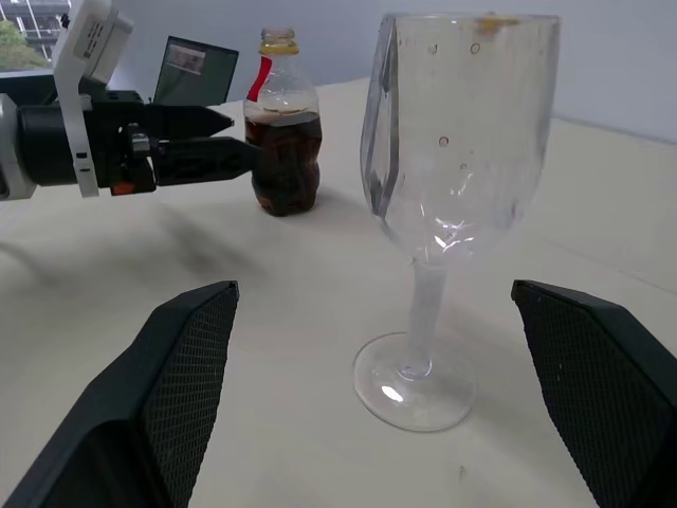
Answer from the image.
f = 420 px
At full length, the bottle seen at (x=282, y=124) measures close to 16 cm.
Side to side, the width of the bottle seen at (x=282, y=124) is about 7 cm.
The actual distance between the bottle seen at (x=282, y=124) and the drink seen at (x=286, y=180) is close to 5 cm.
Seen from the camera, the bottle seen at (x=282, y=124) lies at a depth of 36 cm.
